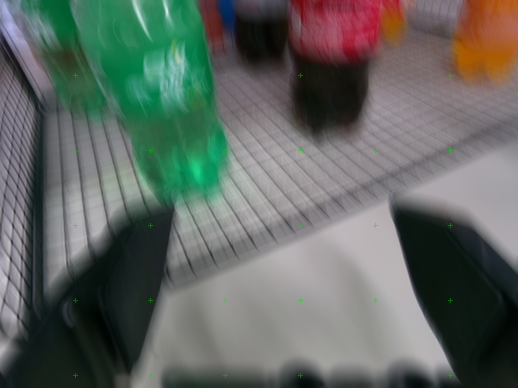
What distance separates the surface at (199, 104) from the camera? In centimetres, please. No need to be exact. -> 17 cm
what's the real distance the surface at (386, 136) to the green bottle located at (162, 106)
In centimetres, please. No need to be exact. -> 18 cm
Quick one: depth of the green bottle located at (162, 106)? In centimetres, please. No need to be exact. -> 16 cm
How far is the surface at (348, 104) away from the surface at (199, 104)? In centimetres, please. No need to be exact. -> 11 cm
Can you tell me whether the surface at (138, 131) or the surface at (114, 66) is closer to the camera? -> the surface at (114, 66)
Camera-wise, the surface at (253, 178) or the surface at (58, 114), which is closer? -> the surface at (253, 178)
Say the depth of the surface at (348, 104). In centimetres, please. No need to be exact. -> 23 cm
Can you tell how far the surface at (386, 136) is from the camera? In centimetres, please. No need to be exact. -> 25 cm
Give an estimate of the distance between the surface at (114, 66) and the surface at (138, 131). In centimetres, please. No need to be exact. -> 3 cm
